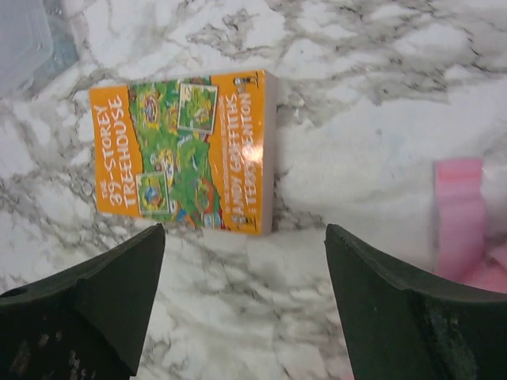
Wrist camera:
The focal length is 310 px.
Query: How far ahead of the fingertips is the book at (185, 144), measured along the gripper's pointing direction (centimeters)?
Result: ~12.8 cm
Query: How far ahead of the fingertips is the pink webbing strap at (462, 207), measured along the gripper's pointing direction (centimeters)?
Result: ~4.3 cm
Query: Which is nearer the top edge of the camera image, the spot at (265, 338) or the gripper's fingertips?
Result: the gripper's fingertips
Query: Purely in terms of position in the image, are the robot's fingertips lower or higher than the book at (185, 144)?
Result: lower
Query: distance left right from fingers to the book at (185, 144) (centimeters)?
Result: 5.6 cm to the left
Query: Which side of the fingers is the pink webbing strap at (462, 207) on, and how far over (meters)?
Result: 0.144 m to the right
